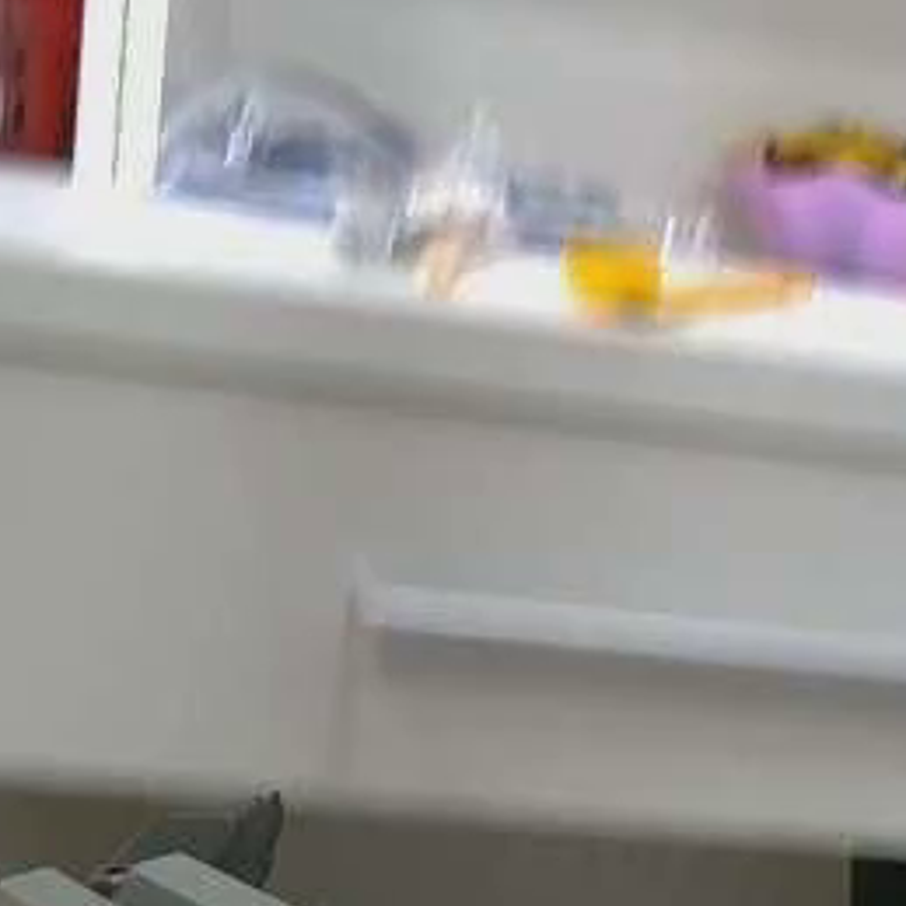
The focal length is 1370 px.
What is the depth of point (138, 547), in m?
0.373
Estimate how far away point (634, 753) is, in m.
0.406
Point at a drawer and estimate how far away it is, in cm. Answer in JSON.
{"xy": [190, 585], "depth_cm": 37.7}
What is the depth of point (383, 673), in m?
0.388
